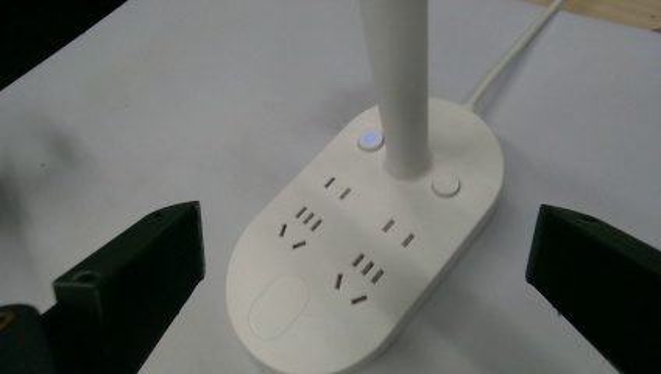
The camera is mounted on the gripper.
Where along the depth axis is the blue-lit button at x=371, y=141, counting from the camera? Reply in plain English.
Estimated at 0.20 metres.
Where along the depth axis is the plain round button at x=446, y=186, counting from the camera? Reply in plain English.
Estimated at 0.18 metres.
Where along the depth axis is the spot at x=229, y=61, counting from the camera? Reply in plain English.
Estimated at 0.33 metres.
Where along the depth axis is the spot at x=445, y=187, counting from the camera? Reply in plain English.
Estimated at 0.18 metres.
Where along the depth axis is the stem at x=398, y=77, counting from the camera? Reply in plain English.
Estimated at 0.13 metres.
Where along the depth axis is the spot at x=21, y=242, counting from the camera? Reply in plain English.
Estimated at 0.28 metres.
